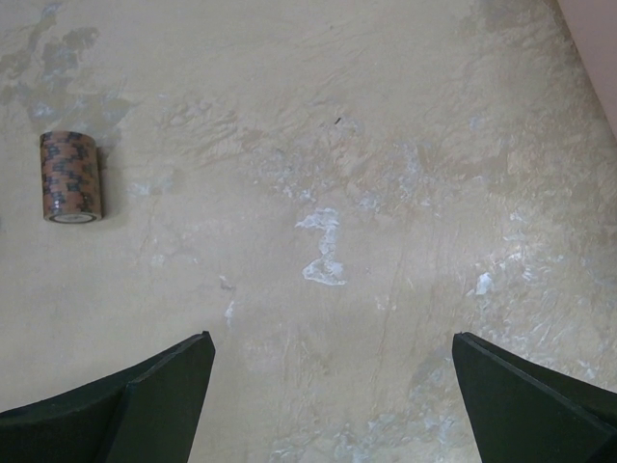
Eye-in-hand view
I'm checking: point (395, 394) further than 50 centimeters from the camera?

Nope

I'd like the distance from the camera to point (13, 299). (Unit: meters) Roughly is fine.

Approx. 0.37 meters

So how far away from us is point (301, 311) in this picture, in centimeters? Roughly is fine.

Approx. 31 centimeters

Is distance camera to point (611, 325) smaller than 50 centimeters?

Yep

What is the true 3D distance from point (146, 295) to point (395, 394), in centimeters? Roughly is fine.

Approx. 21 centimeters

